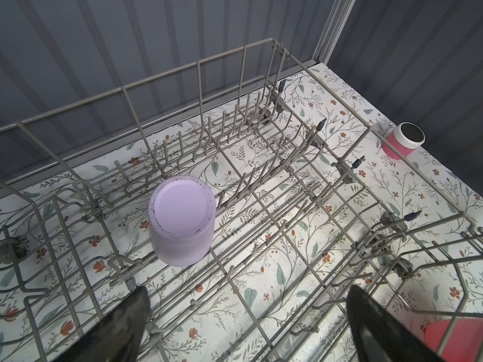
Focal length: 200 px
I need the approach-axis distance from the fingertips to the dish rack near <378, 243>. About 185mm.
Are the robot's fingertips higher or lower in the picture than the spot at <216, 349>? The robot's fingertips are higher in the picture.
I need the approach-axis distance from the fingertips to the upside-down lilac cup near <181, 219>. About 87mm.
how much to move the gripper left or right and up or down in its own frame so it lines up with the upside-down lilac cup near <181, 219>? You'd move 57mm left and 22mm down.
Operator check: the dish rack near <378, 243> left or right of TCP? For the dish rack near <378, 243>, it's right.
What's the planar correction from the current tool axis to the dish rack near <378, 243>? You'd move 212mm right and 141mm down.
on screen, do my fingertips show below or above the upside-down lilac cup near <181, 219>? In the image, the fingertips are below the upside-down lilac cup near <181, 219>.
